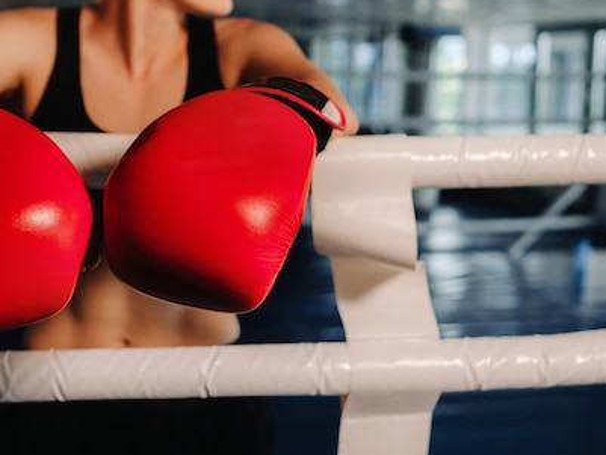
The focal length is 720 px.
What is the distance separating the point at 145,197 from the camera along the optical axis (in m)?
0.40

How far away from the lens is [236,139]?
42cm

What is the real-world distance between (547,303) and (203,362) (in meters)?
2.27

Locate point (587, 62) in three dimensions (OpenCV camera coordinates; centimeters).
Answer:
(333, -194, 874)

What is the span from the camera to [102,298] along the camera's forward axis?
707 millimetres

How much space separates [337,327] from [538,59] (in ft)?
26.8

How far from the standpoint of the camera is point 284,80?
498mm

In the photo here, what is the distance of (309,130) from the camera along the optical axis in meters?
0.46

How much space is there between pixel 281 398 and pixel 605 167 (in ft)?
4.15

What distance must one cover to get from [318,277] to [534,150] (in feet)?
7.94

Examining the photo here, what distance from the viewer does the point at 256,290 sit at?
1.35 feet

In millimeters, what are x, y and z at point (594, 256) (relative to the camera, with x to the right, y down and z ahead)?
(1327, 131, 3395)

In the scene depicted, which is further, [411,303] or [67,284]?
[411,303]

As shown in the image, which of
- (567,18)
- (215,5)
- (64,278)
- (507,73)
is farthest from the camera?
(567,18)

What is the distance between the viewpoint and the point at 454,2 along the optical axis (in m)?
9.96

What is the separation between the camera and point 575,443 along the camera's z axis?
1484mm

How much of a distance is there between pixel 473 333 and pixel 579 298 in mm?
673

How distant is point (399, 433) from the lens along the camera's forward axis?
58cm

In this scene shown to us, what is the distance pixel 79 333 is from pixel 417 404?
1.14ft

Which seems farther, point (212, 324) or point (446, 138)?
point (212, 324)

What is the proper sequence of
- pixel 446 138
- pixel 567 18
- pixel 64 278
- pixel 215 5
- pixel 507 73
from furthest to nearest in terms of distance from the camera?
pixel 567 18 → pixel 507 73 → pixel 215 5 → pixel 446 138 → pixel 64 278

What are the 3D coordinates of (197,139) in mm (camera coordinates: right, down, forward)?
(-62, -52, 422)

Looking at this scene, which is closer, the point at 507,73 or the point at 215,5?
the point at 215,5
